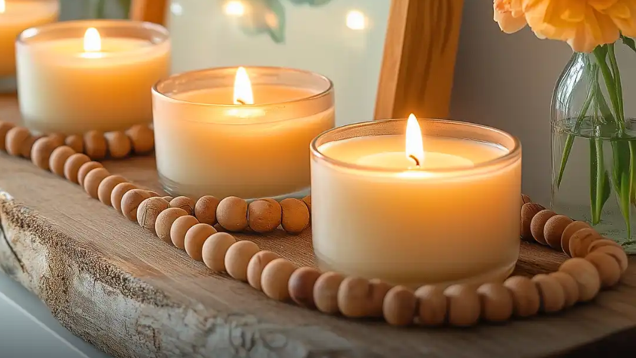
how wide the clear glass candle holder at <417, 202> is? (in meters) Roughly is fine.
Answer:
0.08 m
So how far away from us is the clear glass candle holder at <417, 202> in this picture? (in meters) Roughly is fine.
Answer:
0.66 m
